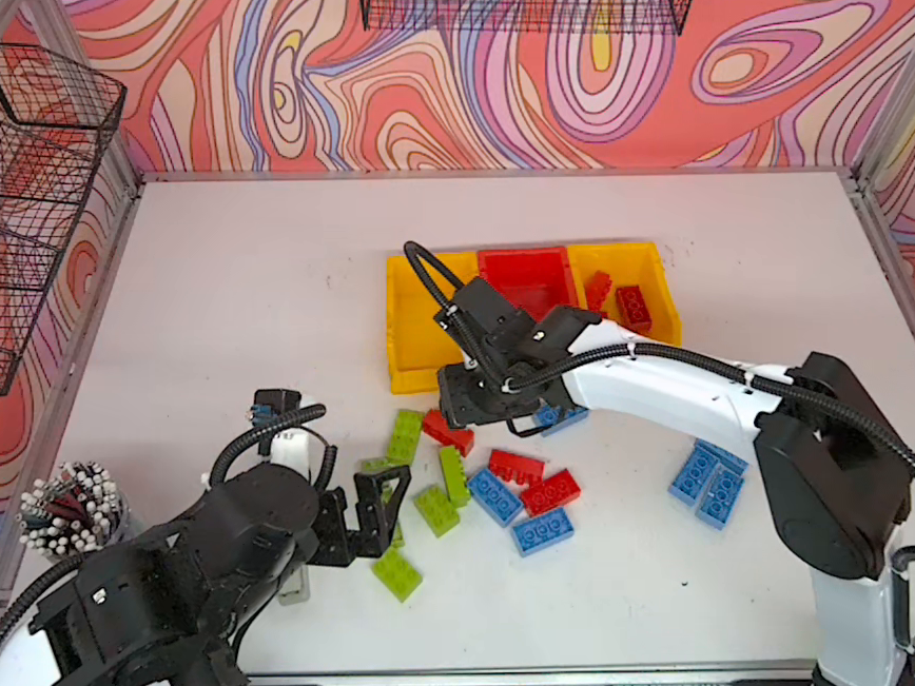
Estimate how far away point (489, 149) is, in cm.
126.5
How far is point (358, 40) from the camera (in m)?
1.115
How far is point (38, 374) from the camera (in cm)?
102.1
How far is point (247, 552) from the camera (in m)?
0.506
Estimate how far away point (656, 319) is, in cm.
101.1
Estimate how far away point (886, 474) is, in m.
0.523
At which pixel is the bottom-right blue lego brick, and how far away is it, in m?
(718, 502), 0.883 m
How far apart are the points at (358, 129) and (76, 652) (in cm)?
87.4
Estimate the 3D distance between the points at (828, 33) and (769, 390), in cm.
76.8
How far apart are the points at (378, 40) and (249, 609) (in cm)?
79.9
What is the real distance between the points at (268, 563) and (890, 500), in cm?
41.8
